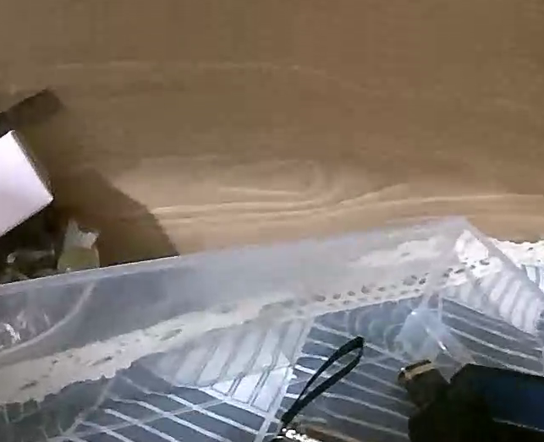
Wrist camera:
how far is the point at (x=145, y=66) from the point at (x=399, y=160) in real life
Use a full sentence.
The point at (x=399, y=160) and the point at (x=145, y=66) sit about 7.0 in from each other.
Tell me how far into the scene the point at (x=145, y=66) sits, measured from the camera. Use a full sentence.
The point at (x=145, y=66) is at a depth of 9.8 in.
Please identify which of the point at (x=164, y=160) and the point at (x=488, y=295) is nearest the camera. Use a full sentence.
Between the point at (x=488, y=295) and the point at (x=164, y=160), the nearer to the camera turns out to be the point at (x=488, y=295).
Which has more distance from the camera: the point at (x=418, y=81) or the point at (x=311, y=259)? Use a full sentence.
In this photo, of the point at (x=311, y=259) and the point at (x=418, y=81), the more distant one is the point at (x=418, y=81).
